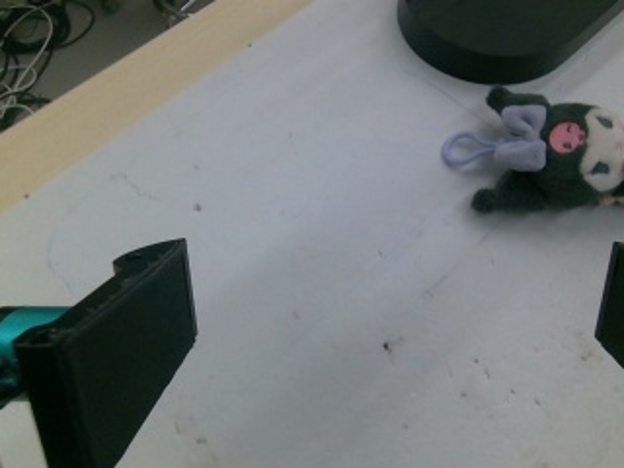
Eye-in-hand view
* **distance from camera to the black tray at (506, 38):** 29 cm
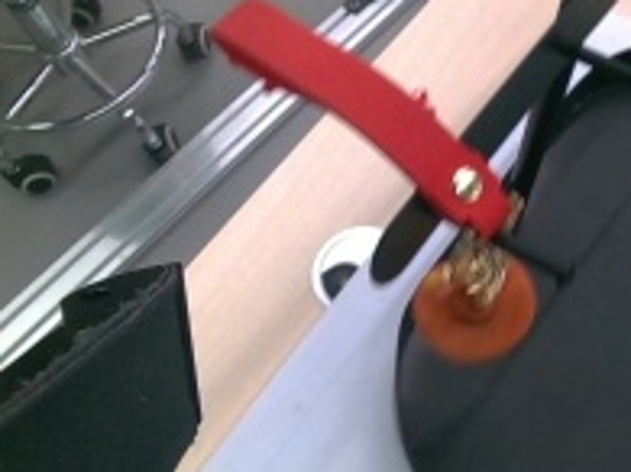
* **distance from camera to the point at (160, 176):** 120 cm
